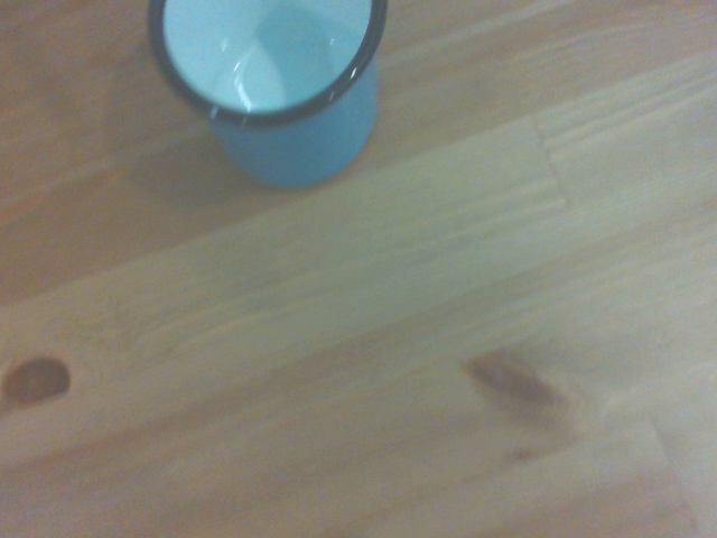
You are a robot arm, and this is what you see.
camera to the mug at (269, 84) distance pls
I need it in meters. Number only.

0.329

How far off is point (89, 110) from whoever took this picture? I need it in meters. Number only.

0.340

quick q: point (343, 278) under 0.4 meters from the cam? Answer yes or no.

yes

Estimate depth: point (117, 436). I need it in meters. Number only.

0.304

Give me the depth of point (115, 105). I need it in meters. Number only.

0.340

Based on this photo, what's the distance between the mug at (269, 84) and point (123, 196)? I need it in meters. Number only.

0.089

